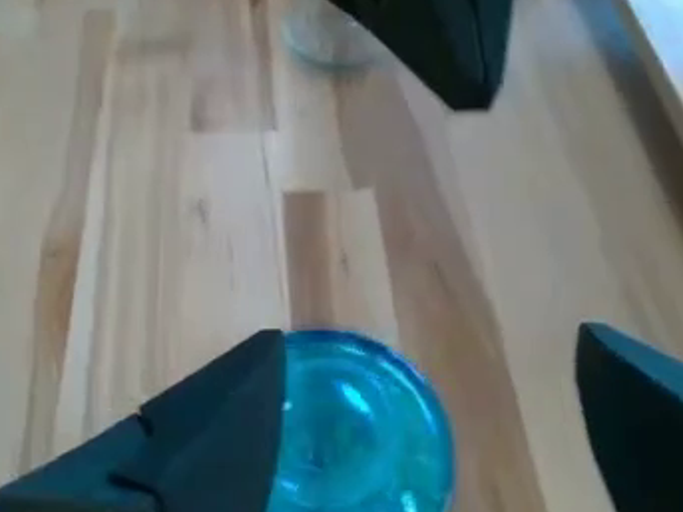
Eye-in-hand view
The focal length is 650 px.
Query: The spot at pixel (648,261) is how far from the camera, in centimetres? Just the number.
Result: 30
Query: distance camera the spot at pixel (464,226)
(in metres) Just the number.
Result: 0.31
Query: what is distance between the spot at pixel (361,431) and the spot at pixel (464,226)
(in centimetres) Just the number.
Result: 17
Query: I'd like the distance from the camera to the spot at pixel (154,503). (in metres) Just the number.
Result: 0.06
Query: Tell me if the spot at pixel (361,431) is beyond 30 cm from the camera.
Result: No.
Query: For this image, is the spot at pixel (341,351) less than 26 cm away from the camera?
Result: Yes.
